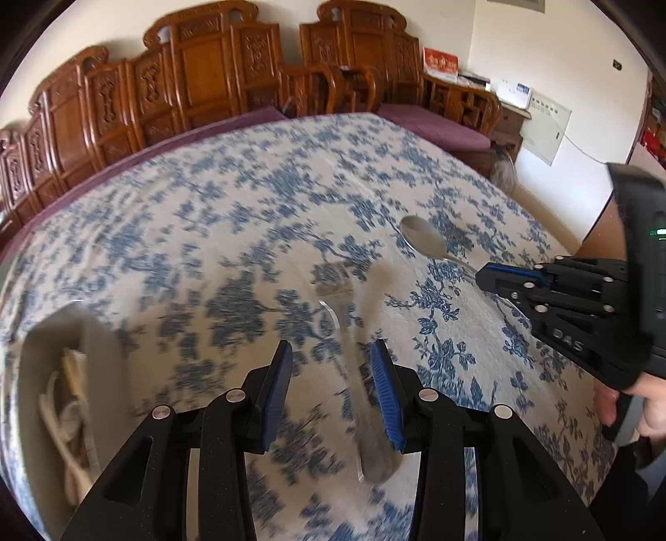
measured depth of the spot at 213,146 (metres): 0.41
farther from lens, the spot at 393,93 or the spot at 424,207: spot at 393,93
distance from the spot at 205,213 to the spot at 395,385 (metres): 0.28
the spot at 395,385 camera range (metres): 0.09
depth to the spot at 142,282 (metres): 0.20
